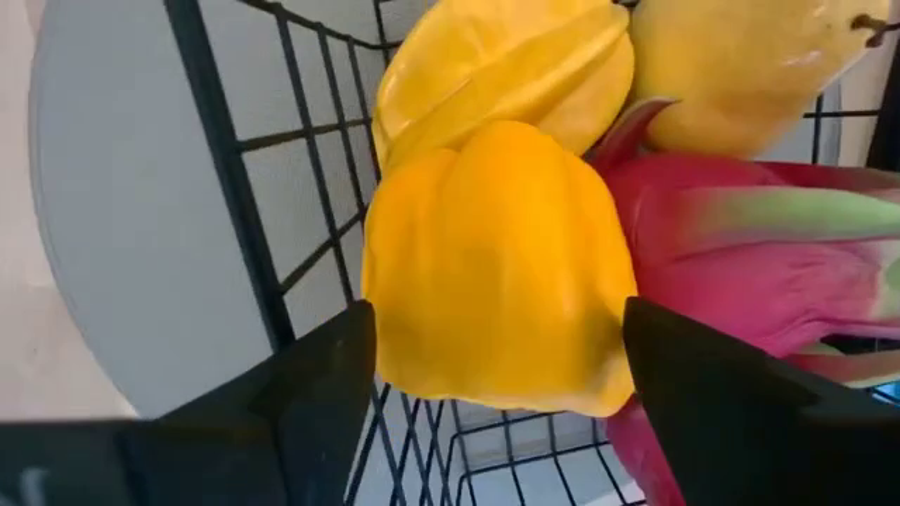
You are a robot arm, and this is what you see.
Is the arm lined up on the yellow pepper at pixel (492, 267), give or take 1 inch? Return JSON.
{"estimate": true}
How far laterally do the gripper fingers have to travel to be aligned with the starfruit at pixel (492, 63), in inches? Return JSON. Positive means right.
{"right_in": 0.2}
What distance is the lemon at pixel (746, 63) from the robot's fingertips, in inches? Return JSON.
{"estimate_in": 4.9}
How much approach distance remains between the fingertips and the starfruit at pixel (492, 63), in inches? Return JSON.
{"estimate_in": 2.9}
